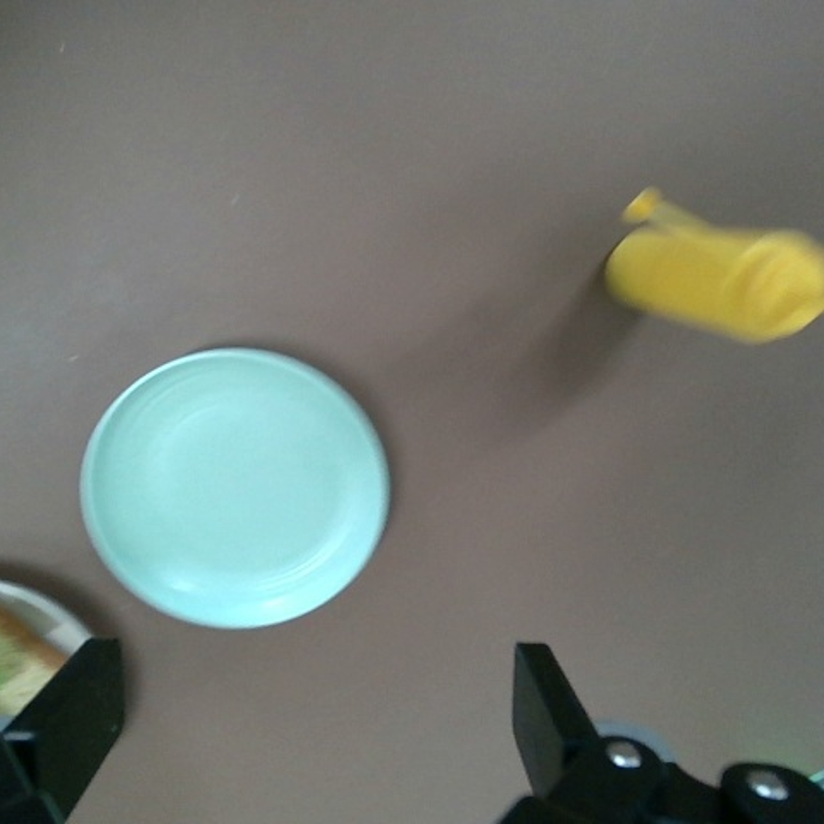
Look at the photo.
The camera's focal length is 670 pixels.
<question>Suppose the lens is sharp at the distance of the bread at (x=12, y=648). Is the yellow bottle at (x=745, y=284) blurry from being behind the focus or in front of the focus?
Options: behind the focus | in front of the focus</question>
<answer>in front of the focus</answer>
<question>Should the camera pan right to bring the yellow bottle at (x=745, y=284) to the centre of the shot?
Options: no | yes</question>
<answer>yes</answer>
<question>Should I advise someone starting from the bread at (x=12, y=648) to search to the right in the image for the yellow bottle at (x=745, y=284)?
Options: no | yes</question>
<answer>yes</answer>
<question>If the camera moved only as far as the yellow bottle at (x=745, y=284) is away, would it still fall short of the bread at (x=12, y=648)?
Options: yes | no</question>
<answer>yes</answer>
